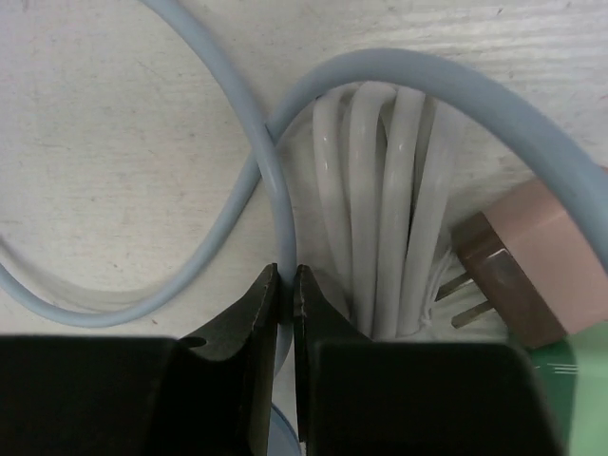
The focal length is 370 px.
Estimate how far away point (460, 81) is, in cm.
11.1
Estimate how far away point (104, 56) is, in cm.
14.9
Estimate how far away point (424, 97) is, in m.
0.118
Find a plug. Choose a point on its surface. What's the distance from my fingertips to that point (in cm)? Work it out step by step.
Where the fingertips would meet: at (288, 275), depth ≈ 14.9 cm
Plug: at (522, 249), depth ≈ 10.6 cm
Forward = object depth - fingertip depth = 10.6 - 14.9 = -4.3 cm
Right of the fingertips ≈ 6.9 cm
Down from the fingertips ≈ -1.2 cm
Total distance = sqrt(forward^2 + right^2 + down^2) = sqrt((-4.3)^2 + 6.9^2 + (-1.2)^2) = 8.2 cm
